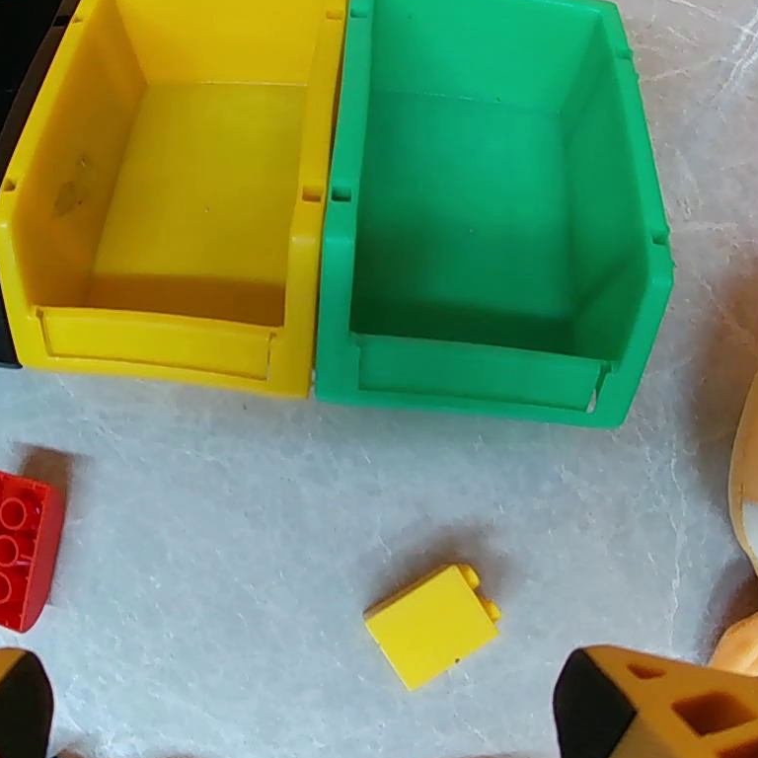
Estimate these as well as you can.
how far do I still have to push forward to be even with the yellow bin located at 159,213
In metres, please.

0.241 m

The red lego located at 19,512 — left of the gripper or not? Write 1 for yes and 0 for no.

1

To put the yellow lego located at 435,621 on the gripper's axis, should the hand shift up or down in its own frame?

down

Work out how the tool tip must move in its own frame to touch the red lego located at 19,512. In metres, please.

left 0.114 m / down 0.094 m / forward 0.138 m

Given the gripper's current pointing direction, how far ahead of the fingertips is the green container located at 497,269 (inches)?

8.2 in

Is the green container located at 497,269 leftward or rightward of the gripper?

right

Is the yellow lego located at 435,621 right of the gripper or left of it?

right

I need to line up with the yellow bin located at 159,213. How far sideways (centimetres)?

left 6.2 cm

